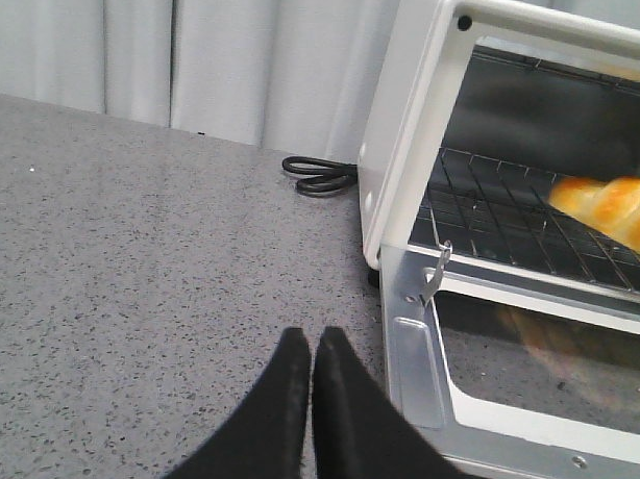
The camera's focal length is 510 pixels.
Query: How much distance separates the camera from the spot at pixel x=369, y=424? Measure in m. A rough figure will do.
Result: Somewhere near 0.07 meters.
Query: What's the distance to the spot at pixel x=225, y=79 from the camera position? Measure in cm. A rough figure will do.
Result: Approximately 57 centimeters.
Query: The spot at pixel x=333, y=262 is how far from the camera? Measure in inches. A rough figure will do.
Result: Somewhere near 16 inches.
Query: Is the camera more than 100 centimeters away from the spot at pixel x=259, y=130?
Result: No.
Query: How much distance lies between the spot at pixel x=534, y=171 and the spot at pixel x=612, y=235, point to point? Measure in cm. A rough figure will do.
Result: approx 13 centimeters
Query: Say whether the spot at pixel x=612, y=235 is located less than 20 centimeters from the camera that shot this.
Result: No.
